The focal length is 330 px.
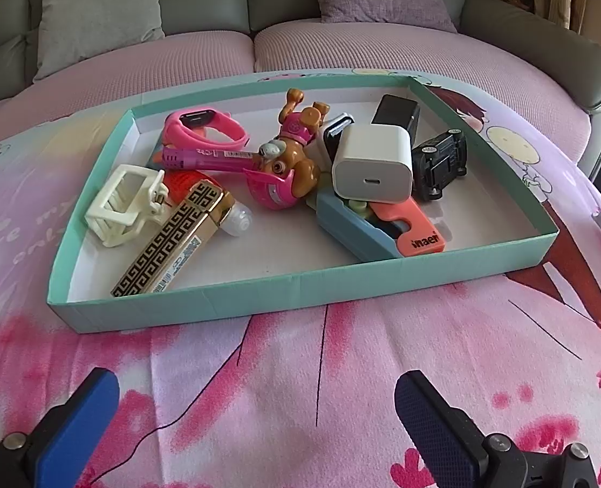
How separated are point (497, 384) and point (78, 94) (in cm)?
69.3

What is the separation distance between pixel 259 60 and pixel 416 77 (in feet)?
1.064

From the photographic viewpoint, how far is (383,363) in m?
0.140

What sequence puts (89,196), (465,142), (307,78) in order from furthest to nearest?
(307,78), (465,142), (89,196)

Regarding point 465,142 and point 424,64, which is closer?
point 465,142

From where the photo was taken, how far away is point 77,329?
0.144m

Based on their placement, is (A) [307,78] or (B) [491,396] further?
(A) [307,78]

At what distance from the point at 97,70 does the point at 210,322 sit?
2.276 ft

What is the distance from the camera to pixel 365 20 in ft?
2.350

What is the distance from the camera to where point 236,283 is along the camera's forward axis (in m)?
0.138

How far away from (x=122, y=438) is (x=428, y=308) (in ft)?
0.521

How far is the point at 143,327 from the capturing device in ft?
0.493

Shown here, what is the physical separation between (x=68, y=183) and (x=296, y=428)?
28.5 centimetres

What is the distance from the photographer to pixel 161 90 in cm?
39.7

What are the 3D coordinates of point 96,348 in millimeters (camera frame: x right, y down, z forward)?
(-105, 53, 143)

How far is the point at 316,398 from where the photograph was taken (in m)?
0.130

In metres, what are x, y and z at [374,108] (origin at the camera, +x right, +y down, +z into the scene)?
(0.077, -0.135, 0.308)

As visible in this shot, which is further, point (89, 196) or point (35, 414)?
point (89, 196)

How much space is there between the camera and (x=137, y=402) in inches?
4.87

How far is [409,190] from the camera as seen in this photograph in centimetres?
16.9

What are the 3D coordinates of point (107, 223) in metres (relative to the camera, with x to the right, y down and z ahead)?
(-0.117, -0.015, 0.179)

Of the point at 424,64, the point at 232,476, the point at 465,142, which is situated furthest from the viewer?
the point at 424,64

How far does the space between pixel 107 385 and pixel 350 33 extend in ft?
2.311
